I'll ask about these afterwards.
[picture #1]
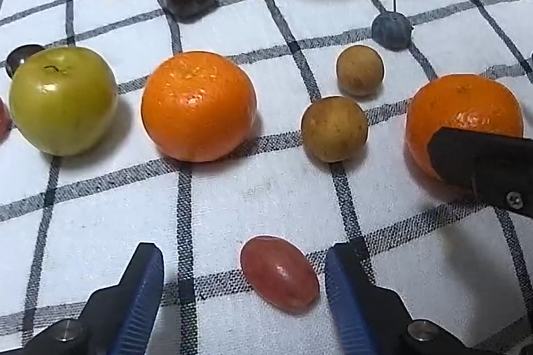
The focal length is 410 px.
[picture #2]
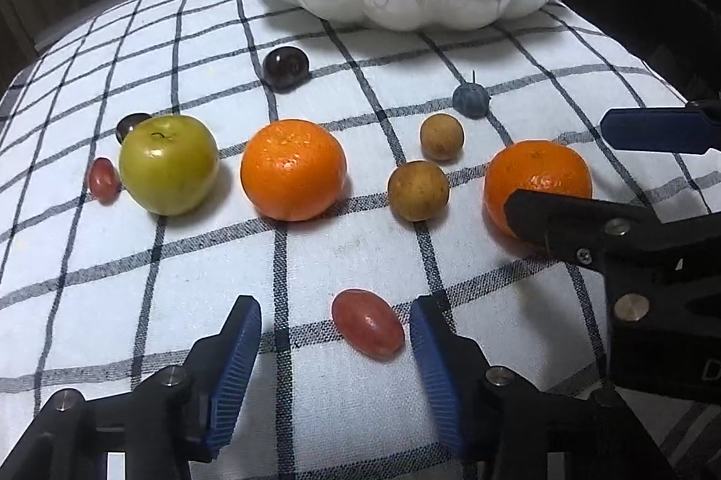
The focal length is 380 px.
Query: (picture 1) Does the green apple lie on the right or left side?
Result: left
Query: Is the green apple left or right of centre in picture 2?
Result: left
